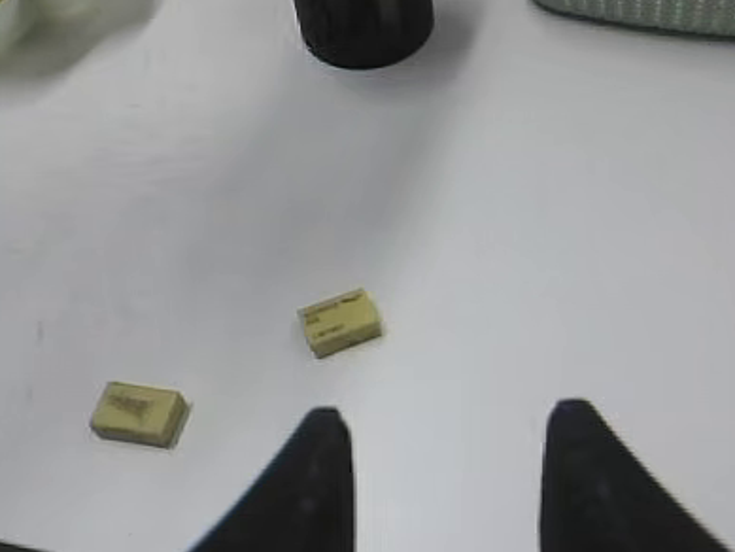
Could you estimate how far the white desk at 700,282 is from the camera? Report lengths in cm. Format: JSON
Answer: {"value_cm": 39.1}
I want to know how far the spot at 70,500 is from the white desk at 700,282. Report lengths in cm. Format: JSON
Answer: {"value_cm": 27.1}
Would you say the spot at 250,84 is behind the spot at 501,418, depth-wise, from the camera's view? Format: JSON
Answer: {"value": true}
